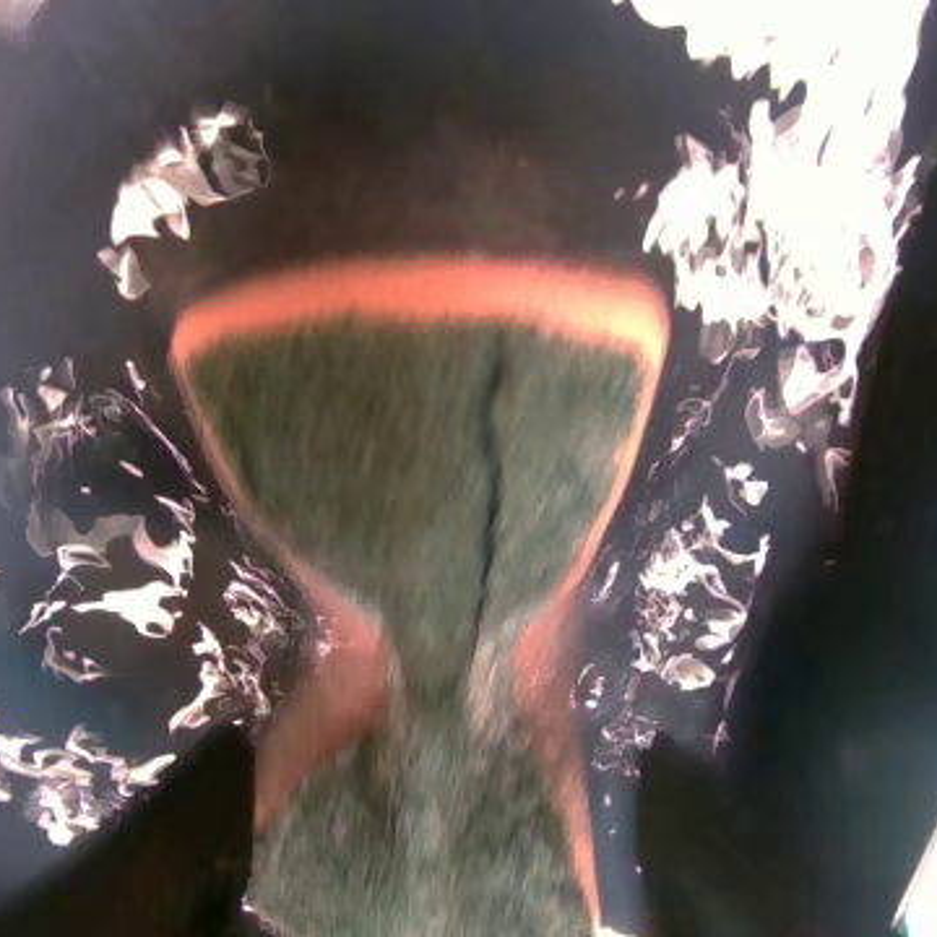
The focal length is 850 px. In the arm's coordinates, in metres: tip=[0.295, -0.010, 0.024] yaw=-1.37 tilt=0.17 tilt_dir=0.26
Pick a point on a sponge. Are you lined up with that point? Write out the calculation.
Sponge: pixel (420, 389)
Where the gripper would land: (440, 769)
Error right in the image ≈ -0.002 m
Error up in the image ≈ 0.043 m
Image right, in the arm's axes = (cos(yaw), sin(yaw)) = (cos(-1.37), sin(-1.37)) = (0.199, -0.980)
Image up, in the arm's axes = (-sin(yaw), cos(yaw)) = (0.980, 0.199)
Move = error right × image right + error up × image up = -0.002 × (0.199, -0.980) + 0.043 × (0.980, 0.199) = (0.042, 0.011) m
Target = tip + move = (0.295, -0.010) + (0.042, 0.011) = (0.337, 0.001) m
Distance to move = √(0.042² + 0.011²) = 0.043 m
Lined up (within 0.02 m)? 0.043 ≥ 0.02, so no
